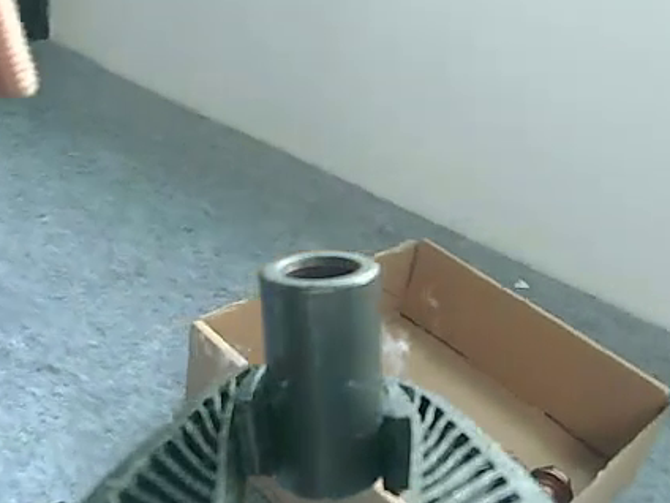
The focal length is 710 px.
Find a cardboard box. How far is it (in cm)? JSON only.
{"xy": [564, 404], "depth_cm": 35.0}
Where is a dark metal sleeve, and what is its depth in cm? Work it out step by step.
Position in the image: (319, 296)
Opposite edges: (319, 253), (329, 498)
Size in pixels = √((329 - 319)² + (498 - 253)²) = 245 px
Real size ≈ 3.7 cm
Depth = focal length · real size / size in pixels = 710 · 3.7 / 245 = 10.7 cm
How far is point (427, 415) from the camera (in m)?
0.109
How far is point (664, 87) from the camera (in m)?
0.424
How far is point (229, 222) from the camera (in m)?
0.480
